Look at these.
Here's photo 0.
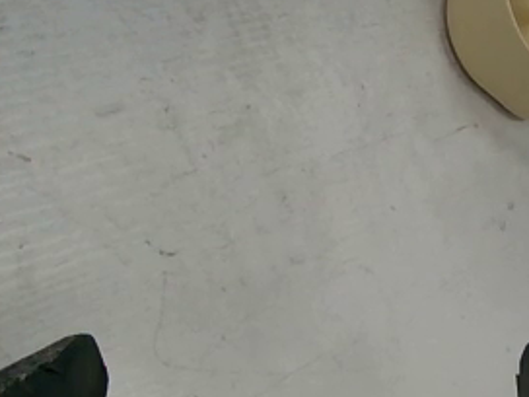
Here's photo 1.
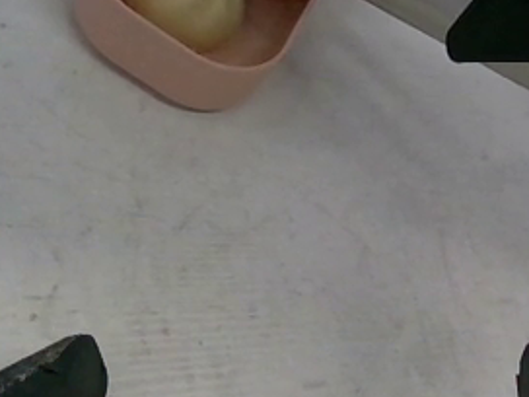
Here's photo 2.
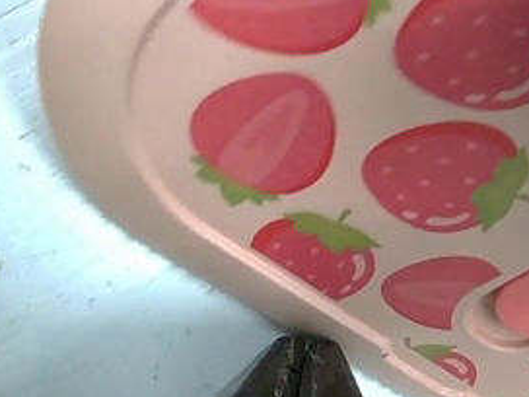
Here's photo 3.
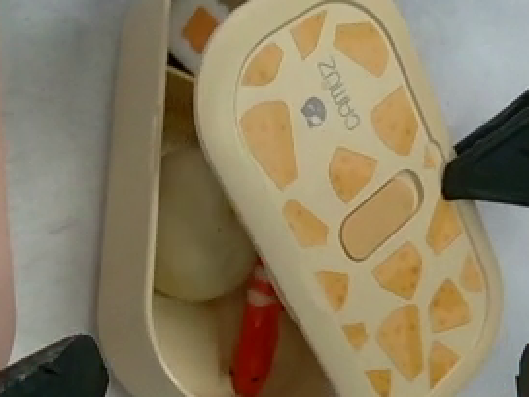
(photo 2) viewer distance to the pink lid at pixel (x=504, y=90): 102 millimeters
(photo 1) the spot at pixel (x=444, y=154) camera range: 450 millimeters
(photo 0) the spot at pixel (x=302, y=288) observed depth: 309 millimeters
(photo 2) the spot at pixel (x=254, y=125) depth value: 110 millimeters
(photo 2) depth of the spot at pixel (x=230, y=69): 104 millimeters
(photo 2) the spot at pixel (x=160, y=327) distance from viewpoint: 138 millimeters
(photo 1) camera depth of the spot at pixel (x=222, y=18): 380 millimeters
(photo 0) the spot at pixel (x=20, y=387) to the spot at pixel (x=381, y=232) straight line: 247 millimeters
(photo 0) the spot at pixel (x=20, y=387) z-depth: 116 millimeters
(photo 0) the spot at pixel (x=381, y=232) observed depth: 346 millimeters
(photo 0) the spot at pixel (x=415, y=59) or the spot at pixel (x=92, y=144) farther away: the spot at pixel (x=415, y=59)
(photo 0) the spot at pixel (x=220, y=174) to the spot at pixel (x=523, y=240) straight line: 201 millimeters
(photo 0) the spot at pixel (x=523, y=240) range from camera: 414 millimeters
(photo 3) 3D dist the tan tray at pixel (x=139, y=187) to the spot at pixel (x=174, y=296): 51 millimeters
